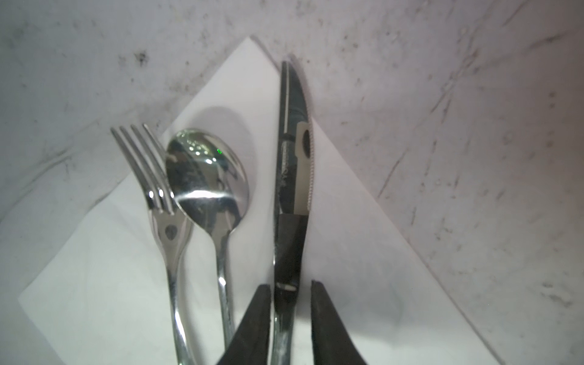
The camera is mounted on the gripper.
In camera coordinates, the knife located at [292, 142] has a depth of 85 millimetres.
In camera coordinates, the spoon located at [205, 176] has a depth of 79 millimetres.
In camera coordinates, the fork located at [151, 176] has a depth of 99 millimetres.
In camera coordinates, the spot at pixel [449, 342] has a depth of 93 millimetres.
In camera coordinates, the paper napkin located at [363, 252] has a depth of 91 millimetres.
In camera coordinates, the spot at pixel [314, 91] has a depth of 85 millimetres.
